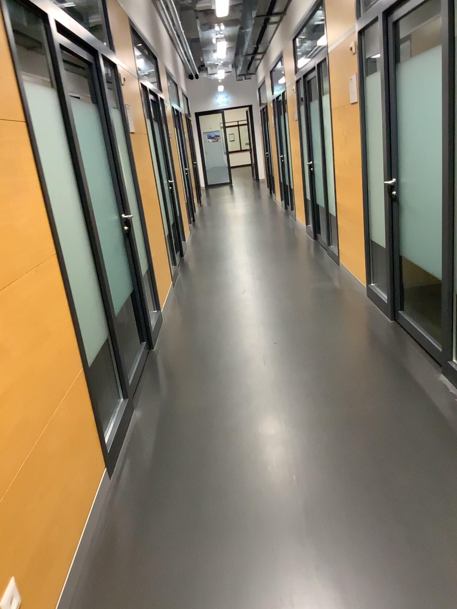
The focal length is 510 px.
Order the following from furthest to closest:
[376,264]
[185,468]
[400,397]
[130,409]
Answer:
[376,264], [130,409], [400,397], [185,468]

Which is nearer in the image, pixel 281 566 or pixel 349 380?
pixel 281 566

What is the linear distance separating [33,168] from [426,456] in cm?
200

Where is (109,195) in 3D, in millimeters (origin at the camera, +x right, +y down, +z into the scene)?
(-783, -682, 3363)

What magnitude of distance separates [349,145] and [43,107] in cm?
289

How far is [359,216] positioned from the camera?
14.2 ft

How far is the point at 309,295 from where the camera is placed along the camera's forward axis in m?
4.53

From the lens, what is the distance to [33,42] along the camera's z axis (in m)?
3.95

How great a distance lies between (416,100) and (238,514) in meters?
2.38

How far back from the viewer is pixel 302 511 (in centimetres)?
198

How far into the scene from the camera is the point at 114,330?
12.0ft

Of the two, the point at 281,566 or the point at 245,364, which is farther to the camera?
the point at 245,364

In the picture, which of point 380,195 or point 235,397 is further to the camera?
point 380,195

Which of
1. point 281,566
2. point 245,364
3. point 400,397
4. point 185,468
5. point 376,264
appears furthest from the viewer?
point 376,264

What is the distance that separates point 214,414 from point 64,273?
1168 millimetres

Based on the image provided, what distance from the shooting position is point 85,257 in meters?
2.51

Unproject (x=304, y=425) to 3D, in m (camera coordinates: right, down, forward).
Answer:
(0.39, 0.64, 2.55)

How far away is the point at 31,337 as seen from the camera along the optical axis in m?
1.69

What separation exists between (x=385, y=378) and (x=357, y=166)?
6.67 ft

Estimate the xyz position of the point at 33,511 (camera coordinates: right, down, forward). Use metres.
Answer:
(-0.59, 0.65, 1.55)

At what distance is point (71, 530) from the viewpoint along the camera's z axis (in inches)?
71.5

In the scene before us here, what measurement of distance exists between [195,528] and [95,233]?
59.5 inches

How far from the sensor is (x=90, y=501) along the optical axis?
2.06m
